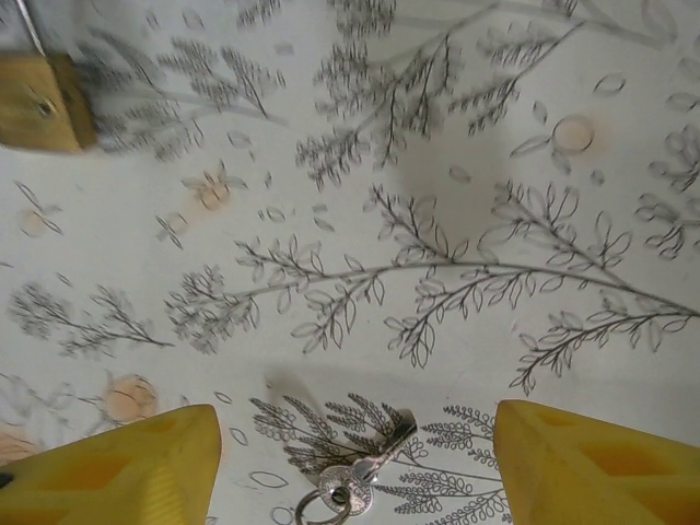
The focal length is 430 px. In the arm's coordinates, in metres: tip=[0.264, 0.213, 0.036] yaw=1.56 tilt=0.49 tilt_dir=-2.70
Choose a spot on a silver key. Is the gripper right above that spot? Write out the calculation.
Silver key: at (377, 465)
Where the gripper would land: (376, 394)
Gap right in the picture ~ 0.000 m
Gap up in the picture ~ -0.020 m
Picture right, in the arm's axes = (cos(yaw), sin(yaw)) = (cos(1.56), sin(1.56)) = (0.011, 1.000)
Picture up, in the arm's axes = (-sin(yaw), cos(yaw)) = (-1.000, 0.011)
Move = gap right * picture right + gap up * picture up = 0.000 * (0.011, 1.000) + (-0.020) * (-1.000, 0.011) = (0.020, 0.000) m
Goal = tip + move = (0.264, 0.213) + (0.020, 0.000) = (0.284, 0.213) m
Length of the move = sqrt(0.020**2 + 0.000**2) = 0.02000 m
Lined up (within 0.02 m)? 0.02000 >= 0.02, so no
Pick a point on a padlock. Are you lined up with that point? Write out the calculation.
Padlock: at (38, 104)
Where the gripper would land: (376, 394)
Gap right in the picture ~ -0.087 m
Gap up in the picture ~ 0.079 m
Picture right, in the arm's axes = (cos(yaw), sin(yaw)) = (cos(1.56), sin(1.56)) = (0.011, 1.000)
Picture up, in the arm's axes = (-sin(yaw), cos(yaw)) = (-1.000, 0.011)
Move = gap right * picture right + gap up * picture up = -0.087 * (0.011, 1.000) + 0.079 * (-1.000, 0.011) = (-0.080, -0.086) m
Goal = tip + move = (0.264, 0.213) + (-0.080, -0.086) = (0.184, 0.127) m
Length of the move = sqrt((-0.080)**2 + (-0.086)**2) = 0.117 m
Lined up (within 0.02 m)? 0.117 >= 0.02, so no
